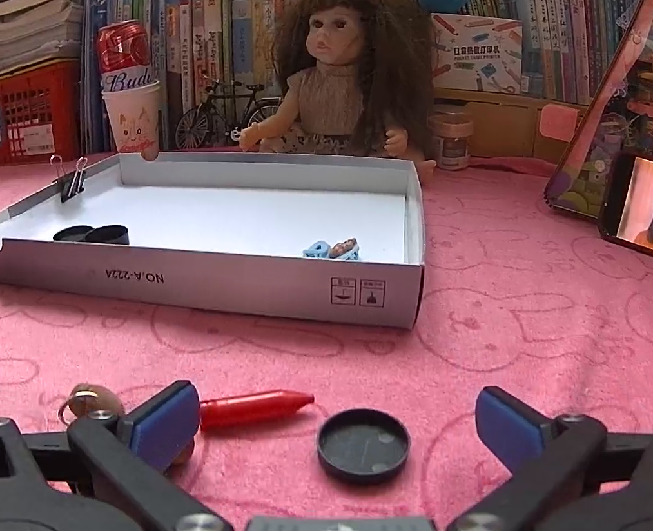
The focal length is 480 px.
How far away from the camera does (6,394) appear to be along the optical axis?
0.181 m

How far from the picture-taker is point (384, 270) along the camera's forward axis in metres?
0.227

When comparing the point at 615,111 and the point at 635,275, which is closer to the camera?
the point at 635,275

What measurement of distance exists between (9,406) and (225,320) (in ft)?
0.390

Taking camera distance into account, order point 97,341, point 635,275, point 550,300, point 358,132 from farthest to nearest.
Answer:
point 358,132 → point 635,275 → point 550,300 → point 97,341

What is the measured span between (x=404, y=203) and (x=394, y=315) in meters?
0.193

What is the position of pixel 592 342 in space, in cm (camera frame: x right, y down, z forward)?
(14.1, 4.0, 22.6)

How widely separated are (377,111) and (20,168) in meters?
0.522

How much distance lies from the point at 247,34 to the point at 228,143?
0.156 m

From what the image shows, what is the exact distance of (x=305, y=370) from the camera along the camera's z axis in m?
0.212

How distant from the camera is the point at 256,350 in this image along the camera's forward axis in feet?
0.732

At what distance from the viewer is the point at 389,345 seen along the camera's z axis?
228 millimetres

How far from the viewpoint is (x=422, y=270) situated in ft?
0.742

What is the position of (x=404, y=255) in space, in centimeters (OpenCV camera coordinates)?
(5.1, -0.7, 31.6)

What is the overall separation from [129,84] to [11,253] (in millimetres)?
349

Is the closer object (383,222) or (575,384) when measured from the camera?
(575,384)

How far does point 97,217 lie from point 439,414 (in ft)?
1.078

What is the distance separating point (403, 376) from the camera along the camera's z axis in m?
0.207

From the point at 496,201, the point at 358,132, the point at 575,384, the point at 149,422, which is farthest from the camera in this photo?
the point at 358,132

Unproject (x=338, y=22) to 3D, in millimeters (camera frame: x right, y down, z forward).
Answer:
(11, -257, 463)

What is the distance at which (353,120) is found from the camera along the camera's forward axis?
50.6cm

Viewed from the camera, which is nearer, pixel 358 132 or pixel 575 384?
pixel 575 384

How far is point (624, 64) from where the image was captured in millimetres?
326
